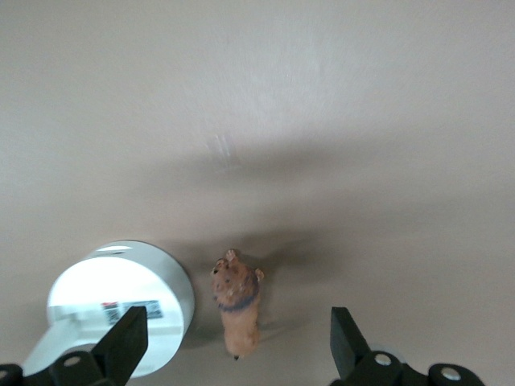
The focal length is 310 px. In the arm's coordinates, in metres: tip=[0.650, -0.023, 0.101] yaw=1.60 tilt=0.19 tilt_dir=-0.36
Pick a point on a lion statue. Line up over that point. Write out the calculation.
Lion statue: at (236, 303)
Spot straight below the gripper: (256, 235)
Error right in the image ≈ -0.009 m
Error up in the image ≈ -0.021 m
Image right, in the arm's axes = (cos(yaw), sin(yaw)) = (cos(1.60), sin(1.60)) = (-0.029, 1.000)
Image up, in the arm's axes = (-sin(yaw), cos(yaw)) = (-1.000, -0.029)
Move = error right * image right + error up * image up = -0.009 * (-0.029, 1.000) + (-0.021) * (-1.000, -0.029) = (0.021, -0.008) m
Target = tip + move = (0.650, -0.023) + (0.021, -0.008) = (0.671, -0.031) m
Distance to move = sqrt(0.021^2 + (-0.008)^2) = 0.022 m
Lined up before the move (within 0.02 m)? 0.022 >= 0.02, so no
